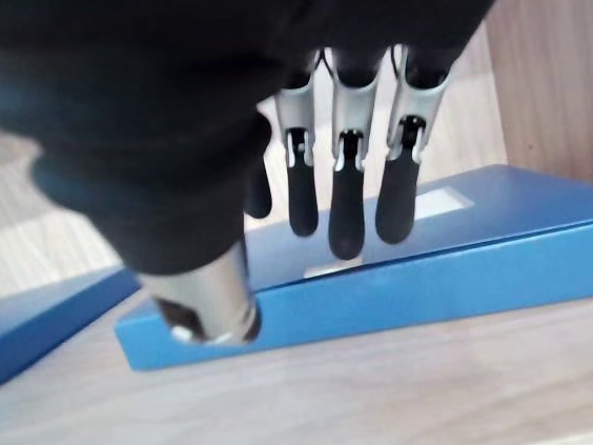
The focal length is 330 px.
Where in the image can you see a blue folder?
(426, 279)

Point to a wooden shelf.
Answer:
(383,395)

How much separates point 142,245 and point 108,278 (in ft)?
1.293

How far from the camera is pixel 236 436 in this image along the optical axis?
0.137 m

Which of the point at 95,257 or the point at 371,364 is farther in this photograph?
the point at 95,257

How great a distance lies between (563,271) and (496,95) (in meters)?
0.294

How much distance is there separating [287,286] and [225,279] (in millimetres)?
96

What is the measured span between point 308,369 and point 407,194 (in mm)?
98

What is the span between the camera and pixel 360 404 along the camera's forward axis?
13.5 cm

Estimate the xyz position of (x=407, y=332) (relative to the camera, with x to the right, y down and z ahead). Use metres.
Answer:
(0.057, 0.057, 0.172)

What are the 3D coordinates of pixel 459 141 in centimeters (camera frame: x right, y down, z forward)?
(18.6, -9.1, 39.9)

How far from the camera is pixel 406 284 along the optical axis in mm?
168

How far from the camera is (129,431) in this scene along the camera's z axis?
0.159 meters

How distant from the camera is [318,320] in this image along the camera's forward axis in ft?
0.596

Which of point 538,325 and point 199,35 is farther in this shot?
point 538,325

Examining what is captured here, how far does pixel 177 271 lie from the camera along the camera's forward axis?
7.6 cm

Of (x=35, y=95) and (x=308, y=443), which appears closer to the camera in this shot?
(x=35, y=95)

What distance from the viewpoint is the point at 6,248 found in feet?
1.558

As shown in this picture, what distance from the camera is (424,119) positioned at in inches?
4.85
